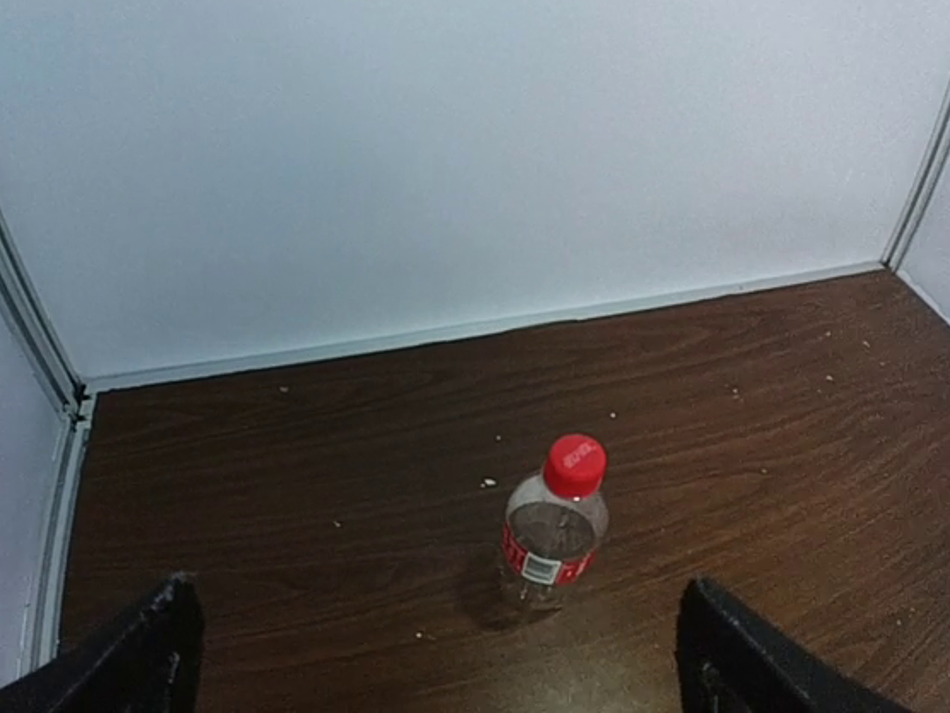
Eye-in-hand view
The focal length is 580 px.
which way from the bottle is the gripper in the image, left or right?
Left.

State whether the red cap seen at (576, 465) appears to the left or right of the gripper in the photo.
Right.

